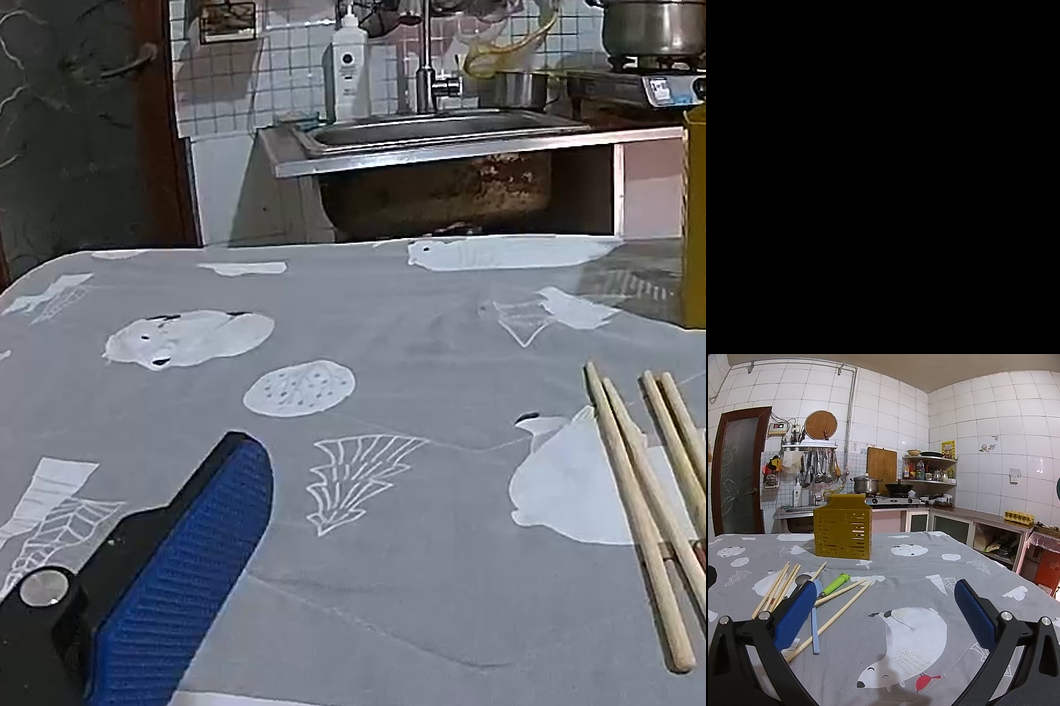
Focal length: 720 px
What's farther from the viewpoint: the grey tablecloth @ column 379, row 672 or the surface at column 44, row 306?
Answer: the surface at column 44, row 306
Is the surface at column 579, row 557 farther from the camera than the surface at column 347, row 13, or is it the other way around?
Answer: the surface at column 347, row 13
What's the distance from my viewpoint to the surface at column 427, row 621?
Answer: about 22.9 centimetres
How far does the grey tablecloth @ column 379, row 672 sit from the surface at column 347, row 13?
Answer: about 157.6 centimetres
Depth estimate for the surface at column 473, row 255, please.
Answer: about 57.4 centimetres
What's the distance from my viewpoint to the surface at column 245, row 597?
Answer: about 25.1 centimetres
